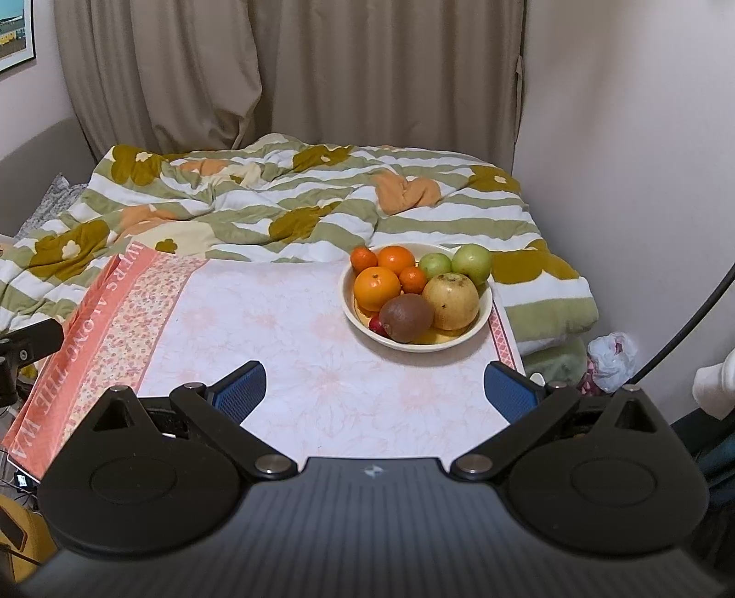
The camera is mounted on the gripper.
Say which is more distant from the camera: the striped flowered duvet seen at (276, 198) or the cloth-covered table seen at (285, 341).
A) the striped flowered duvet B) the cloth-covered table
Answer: A)
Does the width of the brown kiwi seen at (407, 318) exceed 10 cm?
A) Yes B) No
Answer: B)
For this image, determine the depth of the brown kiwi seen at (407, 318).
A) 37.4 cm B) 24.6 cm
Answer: A)
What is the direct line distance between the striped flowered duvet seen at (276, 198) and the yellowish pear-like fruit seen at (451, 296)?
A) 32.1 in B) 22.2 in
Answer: A)
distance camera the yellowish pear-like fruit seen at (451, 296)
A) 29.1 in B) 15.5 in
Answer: B)
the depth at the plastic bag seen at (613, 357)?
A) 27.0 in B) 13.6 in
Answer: A)
